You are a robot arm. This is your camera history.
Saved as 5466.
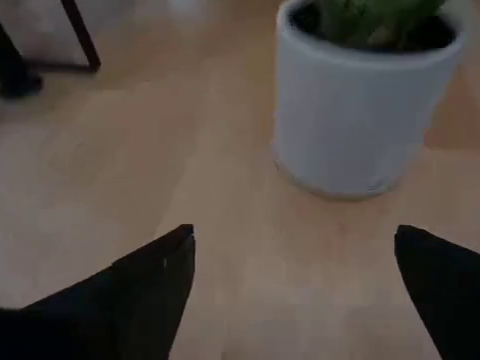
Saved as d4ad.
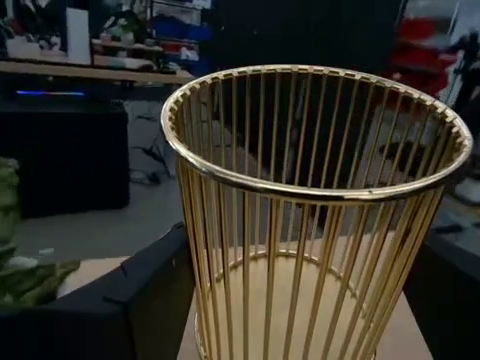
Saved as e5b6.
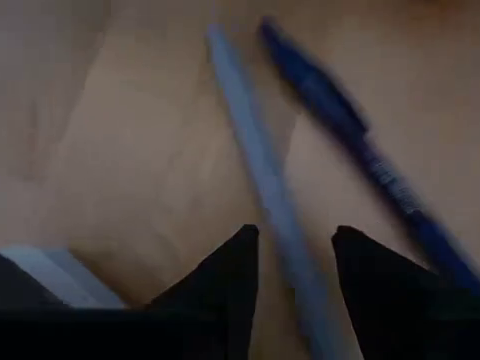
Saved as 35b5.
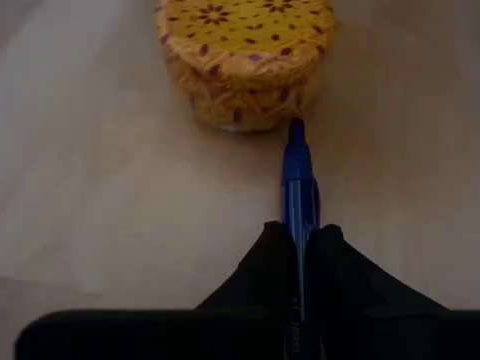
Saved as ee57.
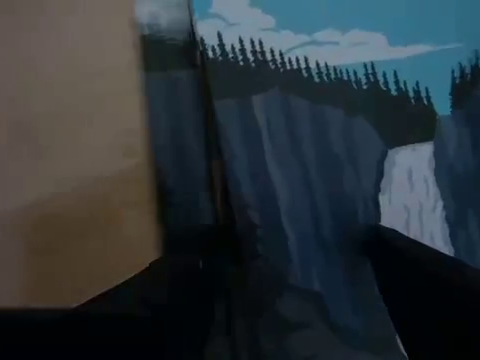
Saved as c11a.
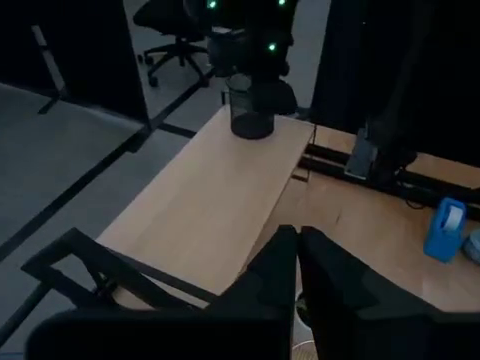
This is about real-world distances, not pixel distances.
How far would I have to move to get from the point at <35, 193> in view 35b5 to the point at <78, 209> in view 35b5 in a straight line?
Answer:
1.5 cm
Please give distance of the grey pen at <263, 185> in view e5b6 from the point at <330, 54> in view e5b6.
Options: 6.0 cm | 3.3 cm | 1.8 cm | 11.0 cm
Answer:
6.0 cm
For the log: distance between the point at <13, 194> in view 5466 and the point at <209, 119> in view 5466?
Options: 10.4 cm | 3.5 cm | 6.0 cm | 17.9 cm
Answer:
10.4 cm
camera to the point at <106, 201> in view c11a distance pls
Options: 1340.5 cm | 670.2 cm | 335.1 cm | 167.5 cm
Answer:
167.5 cm
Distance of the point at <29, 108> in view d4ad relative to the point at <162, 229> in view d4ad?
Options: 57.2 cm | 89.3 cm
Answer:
89.3 cm
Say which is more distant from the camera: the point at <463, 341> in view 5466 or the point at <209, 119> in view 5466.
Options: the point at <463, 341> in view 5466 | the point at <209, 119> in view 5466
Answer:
the point at <209, 119> in view 5466
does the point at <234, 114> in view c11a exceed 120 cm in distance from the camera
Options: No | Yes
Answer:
No
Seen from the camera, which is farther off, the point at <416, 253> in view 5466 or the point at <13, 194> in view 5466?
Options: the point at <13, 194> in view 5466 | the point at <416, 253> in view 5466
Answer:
the point at <13, 194> in view 5466
